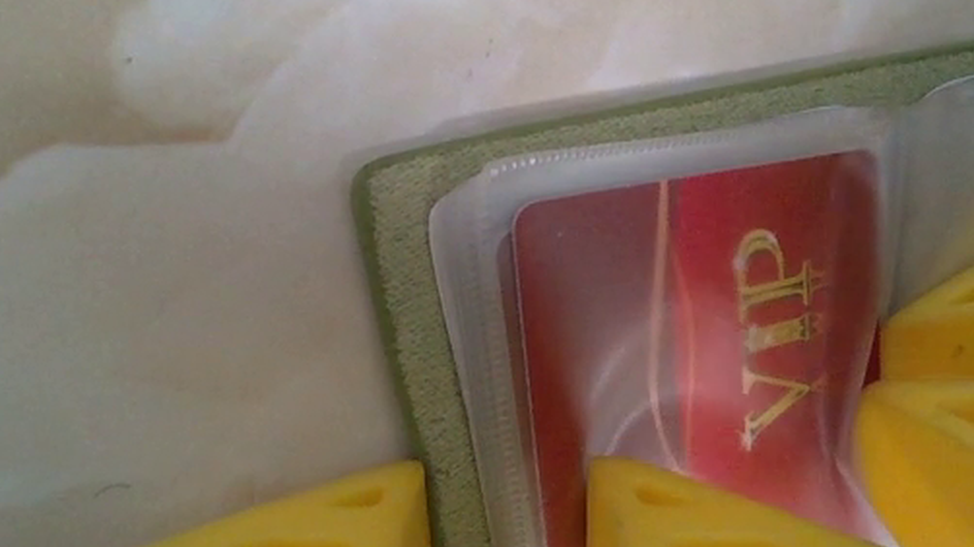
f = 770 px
Would you say the red card at column 672, row 305 is less than 2 centimeters from the gripper's fingertips?
Answer: no
Where do I need to move, side to side and up and down, to be pointing at the card holder at column 390, row 324 (cm)? No need to be exact. Count right and down as positive.
Answer: (-1, -2)
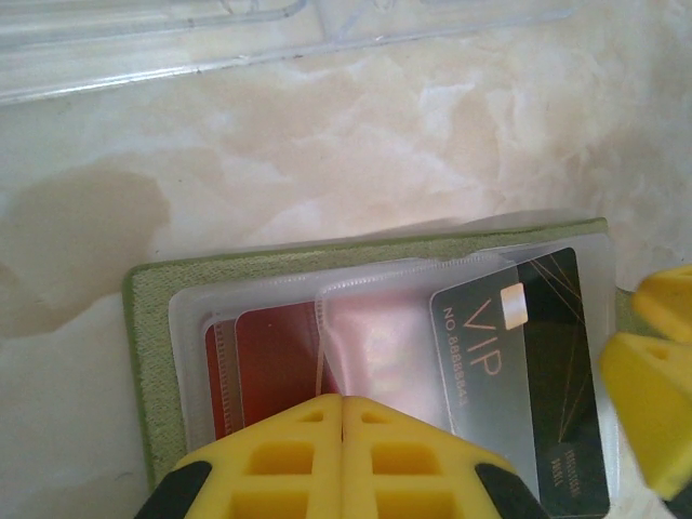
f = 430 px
Would you say the black card marked VIP at column 542, row 356 is less than 10 centimeters from the gripper's fingertips?
Answer: yes
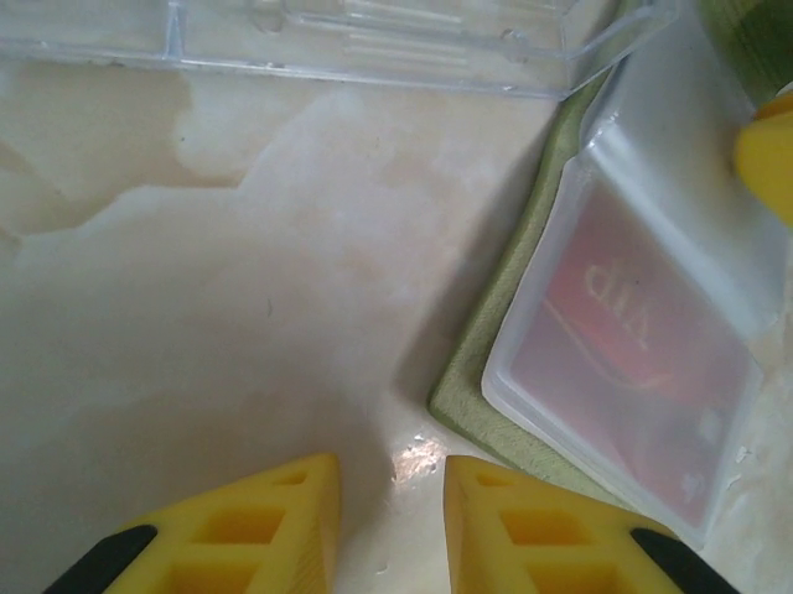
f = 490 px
Would you say the card holder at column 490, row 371 is less than 1.5 centimeters from the gripper's fingertips?
Answer: no
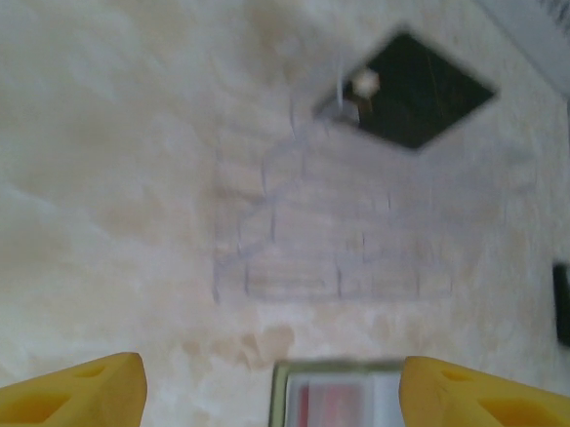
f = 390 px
Would you say the red card at column 340, row 426 is less than 8 centimeters from the gripper's fingertips?
Answer: no
